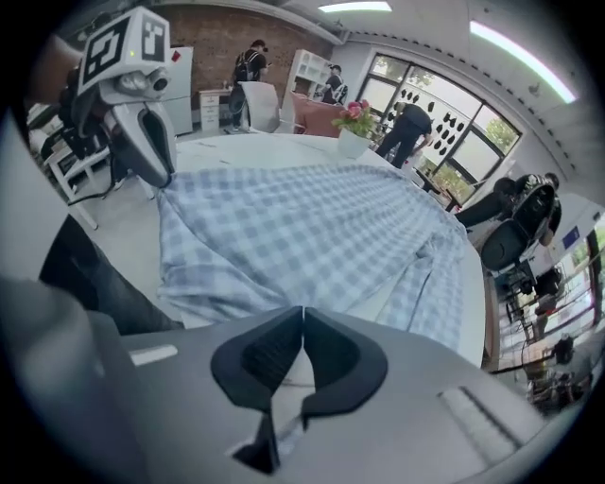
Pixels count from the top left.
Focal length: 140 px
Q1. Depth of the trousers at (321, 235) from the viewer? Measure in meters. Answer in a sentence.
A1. The estimated depth of the trousers at (321, 235) from the camera is 0.161 meters.

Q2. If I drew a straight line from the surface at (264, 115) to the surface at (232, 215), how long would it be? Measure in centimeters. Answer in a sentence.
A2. distance from the surface at (264, 115) to the surface at (232, 215) is roughly 119.4 centimeters

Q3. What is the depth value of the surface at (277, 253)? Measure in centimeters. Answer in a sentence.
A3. The range from the camera to the surface at (277, 253) is 13.2 centimeters.

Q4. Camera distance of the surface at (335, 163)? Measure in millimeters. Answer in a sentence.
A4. The depth of the surface at (335, 163) is 312 millimeters.

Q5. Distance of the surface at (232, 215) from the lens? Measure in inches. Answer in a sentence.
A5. The distance from the camera to the surface at (232, 215) is 5.6 inches.

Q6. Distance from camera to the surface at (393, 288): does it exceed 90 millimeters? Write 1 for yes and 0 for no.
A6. 1

